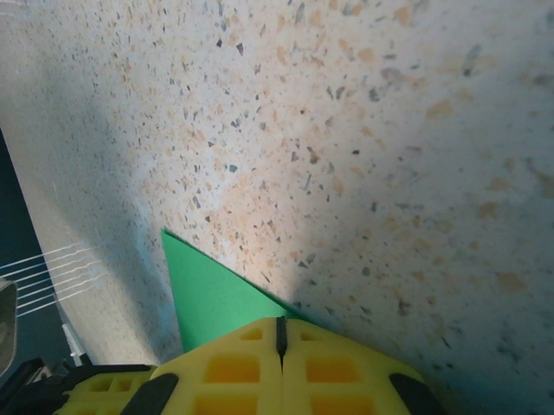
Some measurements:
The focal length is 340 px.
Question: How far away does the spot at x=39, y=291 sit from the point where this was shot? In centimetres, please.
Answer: 67.3

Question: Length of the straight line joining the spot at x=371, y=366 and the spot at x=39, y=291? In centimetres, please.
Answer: 79.6

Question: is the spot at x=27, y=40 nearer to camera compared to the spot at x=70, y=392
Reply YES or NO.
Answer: NO

